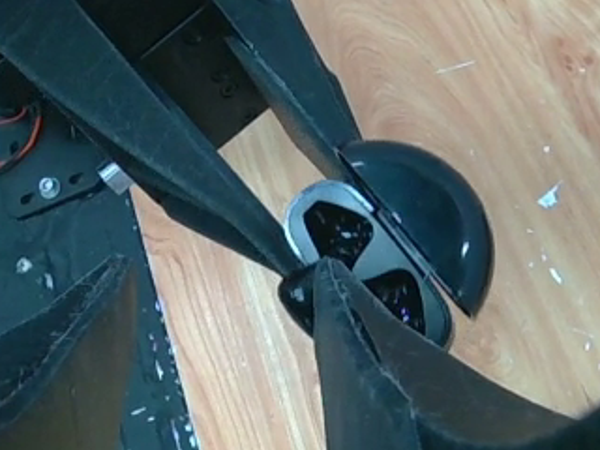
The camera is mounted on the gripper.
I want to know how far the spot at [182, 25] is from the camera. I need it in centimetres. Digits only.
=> 19.8
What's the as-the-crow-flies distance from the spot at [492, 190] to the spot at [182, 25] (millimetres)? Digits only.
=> 254
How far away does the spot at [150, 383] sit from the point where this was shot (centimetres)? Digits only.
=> 41.8
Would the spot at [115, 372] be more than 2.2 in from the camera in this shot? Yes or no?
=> Yes
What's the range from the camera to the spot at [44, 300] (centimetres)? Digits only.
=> 44.1
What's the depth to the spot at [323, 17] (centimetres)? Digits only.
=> 45.7
